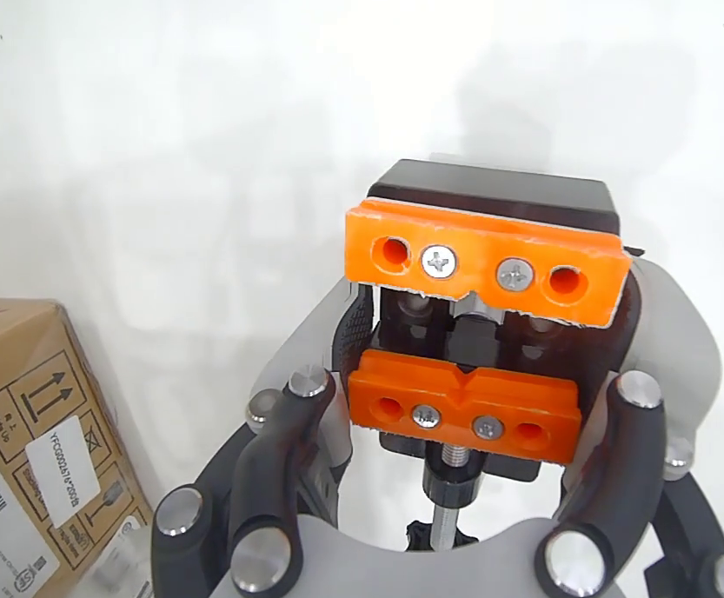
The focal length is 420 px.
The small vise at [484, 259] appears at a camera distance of 79 millimeters.
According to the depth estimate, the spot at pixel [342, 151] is 161 millimeters from the camera.
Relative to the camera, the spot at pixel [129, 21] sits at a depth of 162 millimeters.
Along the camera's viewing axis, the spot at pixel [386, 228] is 83 millimeters out.
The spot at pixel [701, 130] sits 119 millimeters from the camera.
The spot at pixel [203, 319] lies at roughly 220 millimeters from the camera.
